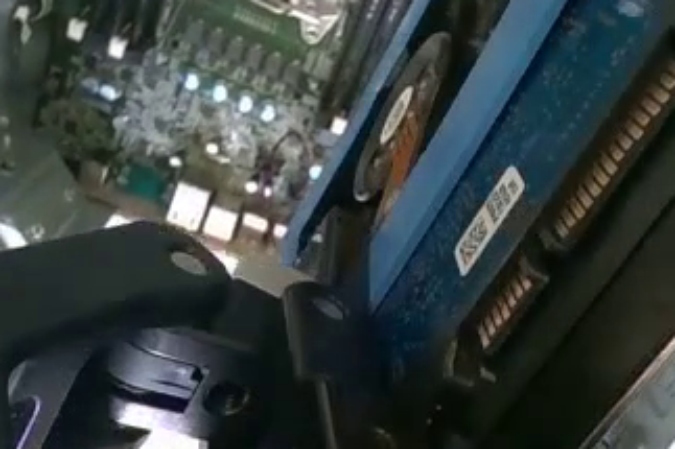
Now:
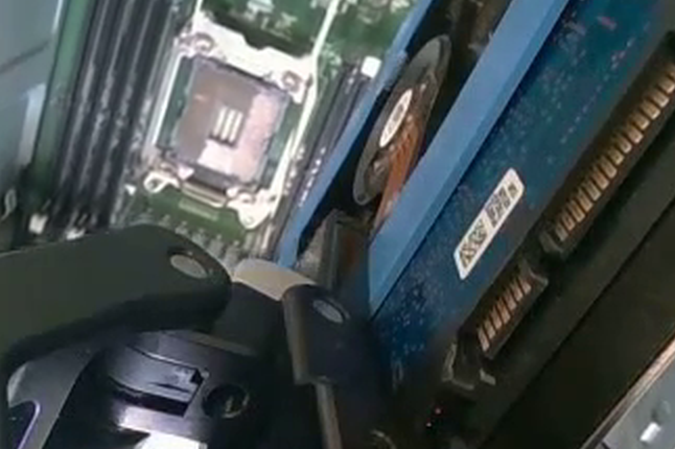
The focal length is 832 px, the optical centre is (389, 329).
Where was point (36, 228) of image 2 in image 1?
[75, 35]
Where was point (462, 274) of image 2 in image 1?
moved
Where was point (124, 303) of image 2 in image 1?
on the gripper
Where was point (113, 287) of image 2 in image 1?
on the gripper
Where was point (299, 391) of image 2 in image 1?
on the gripper
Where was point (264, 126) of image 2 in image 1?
out of view
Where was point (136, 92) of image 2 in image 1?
out of view
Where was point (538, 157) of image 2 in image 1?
on the gripper
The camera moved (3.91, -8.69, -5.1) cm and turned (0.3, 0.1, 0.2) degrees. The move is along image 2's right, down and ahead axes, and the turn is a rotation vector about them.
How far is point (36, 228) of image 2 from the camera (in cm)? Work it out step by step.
Match in image 1: (75, 35)
Lens distortion: small
Corrected for the turn = (75, 35) rotated by (-0.3, -0.1, -0.2) degrees = (73, 41)
Shift in y = 41 - 228 = -187 px
Pixels from centre = 41 - 329 = -288 px
Depth = (focal length * move down - pixels from centre * move ahead) / shift = (832 * (-8.69) - (-288) * (-5.1)) / (-187) = (-7230.08 - 1468.8) / (-187) = -8698.88 / (-187) = 46.5 cm
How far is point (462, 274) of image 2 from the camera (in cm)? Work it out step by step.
Match in image 1: it moved, so can't triangulate
Depth by eye ~ 11.3 cm
